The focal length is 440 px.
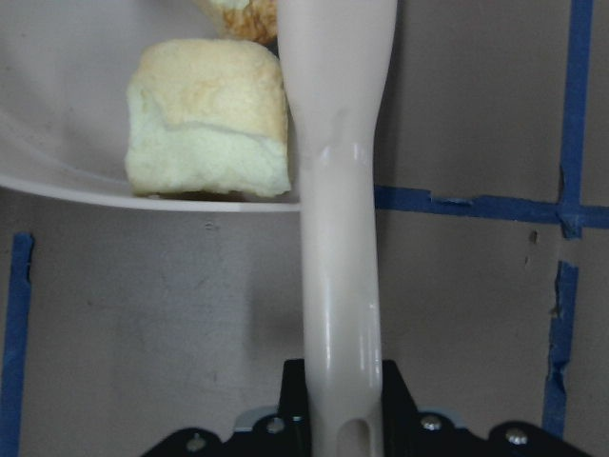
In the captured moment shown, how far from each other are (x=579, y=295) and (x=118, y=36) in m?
0.231

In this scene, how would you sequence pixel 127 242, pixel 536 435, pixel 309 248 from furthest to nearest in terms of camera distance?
1. pixel 127 242
2. pixel 309 248
3. pixel 536 435

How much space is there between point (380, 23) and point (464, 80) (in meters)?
0.071

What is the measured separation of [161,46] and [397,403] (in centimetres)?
13.9

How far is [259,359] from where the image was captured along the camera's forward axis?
19.5 centimetres

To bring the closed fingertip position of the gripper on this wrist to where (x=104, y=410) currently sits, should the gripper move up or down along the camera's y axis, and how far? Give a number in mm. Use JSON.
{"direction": "down", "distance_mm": 23}

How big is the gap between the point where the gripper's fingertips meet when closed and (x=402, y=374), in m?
0.047

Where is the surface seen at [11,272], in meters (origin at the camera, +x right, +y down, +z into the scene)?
(-0.129, 0.019, 0.194)

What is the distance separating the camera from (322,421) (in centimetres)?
13.3

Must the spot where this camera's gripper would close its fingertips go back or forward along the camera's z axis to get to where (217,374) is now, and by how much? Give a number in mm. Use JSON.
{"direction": "forward", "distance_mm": 34}

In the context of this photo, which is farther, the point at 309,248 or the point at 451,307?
the point at 451,307

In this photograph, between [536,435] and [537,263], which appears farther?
[537,263]

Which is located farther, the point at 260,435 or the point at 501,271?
the point at 501,271

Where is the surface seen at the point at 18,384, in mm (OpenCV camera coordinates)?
(-127, 69, 194)

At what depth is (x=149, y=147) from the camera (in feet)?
0.510

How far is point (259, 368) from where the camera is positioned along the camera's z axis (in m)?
0.195

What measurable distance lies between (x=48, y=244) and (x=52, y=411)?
74 mm

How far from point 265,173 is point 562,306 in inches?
5.68

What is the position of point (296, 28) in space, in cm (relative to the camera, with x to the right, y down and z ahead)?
(-0.3, -6.2, 13.8)

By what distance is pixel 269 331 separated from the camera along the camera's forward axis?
0.195m

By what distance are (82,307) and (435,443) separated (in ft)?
0.518

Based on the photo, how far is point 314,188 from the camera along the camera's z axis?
0.459 feet

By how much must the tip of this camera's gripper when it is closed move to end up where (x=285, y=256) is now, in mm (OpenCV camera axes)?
(-21, -45, 34)

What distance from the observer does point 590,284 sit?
195mm

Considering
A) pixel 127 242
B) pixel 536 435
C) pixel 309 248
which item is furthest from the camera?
pixel 127 242

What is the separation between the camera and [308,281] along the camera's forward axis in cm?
14.0

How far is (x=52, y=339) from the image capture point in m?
0.194
